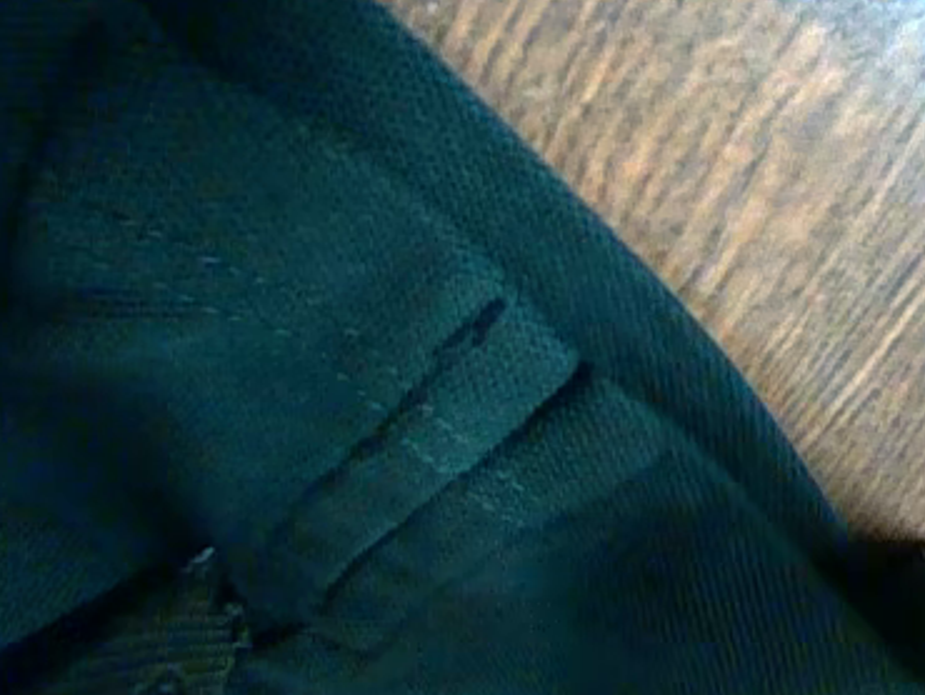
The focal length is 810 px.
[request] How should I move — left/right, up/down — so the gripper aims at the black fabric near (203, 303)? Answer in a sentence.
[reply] Slide 3.1 cm left and 4.0 cm up.
